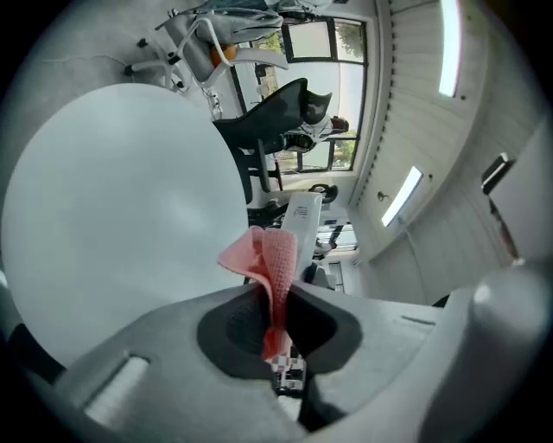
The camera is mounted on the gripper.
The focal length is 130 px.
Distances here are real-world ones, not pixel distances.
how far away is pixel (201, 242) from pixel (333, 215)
4.66 m

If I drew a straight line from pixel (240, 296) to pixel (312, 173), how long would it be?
Estimated: 3.75 m.

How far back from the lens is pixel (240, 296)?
Depth: 0.07 m.

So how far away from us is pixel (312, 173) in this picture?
Maybe 3.45 m.

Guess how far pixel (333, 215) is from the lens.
It's roughly 4.37 m from the lens.

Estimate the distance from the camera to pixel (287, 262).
The depth is 0.09 m.

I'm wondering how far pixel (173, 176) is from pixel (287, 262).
0.20 m

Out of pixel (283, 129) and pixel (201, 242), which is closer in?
Should be pixel (201, 242).

